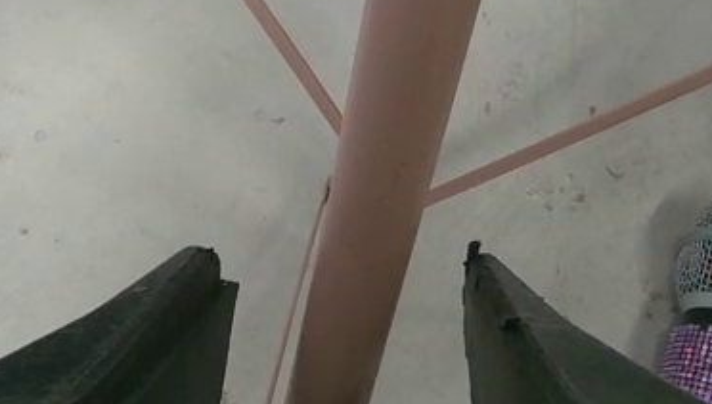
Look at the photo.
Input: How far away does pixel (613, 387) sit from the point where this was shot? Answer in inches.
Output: 3.3 inches.
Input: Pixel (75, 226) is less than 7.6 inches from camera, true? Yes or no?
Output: No.
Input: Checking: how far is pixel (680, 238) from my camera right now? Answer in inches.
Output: 13.0 inches.
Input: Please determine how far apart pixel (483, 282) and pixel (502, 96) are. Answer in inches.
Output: 9.3 inches.
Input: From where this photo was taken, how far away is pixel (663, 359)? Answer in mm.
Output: 290 millimeters.
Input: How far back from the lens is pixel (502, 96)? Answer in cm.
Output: 34.8 centimeters.
